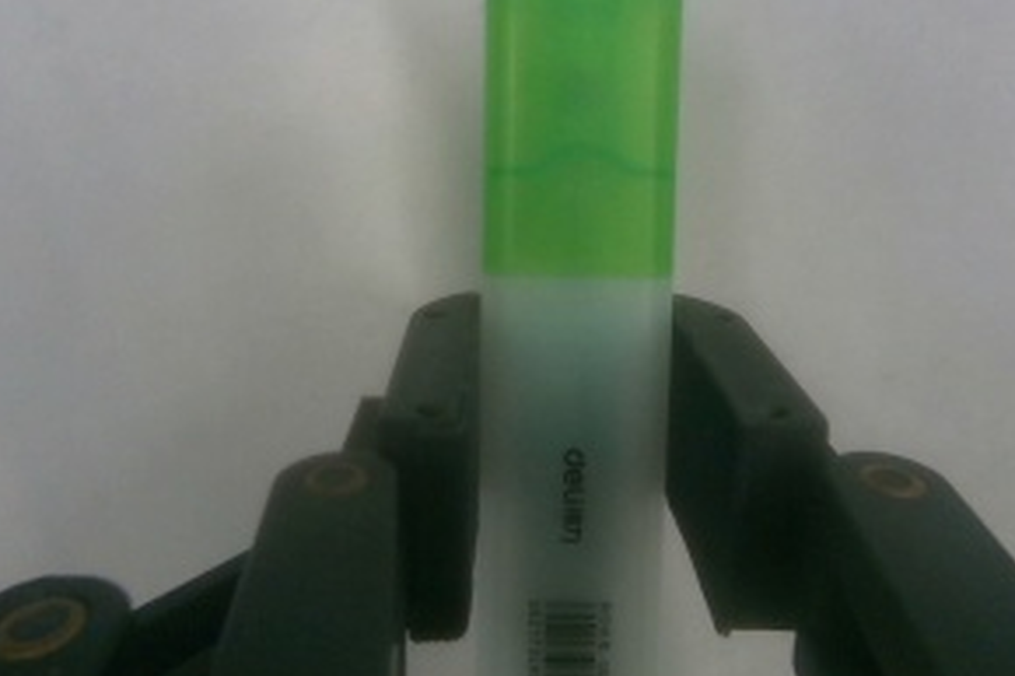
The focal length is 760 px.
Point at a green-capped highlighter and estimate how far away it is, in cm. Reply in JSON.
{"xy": [579, 197], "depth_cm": 7.6}
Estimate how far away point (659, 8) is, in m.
0.075
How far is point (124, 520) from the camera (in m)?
0.124
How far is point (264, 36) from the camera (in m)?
0.123
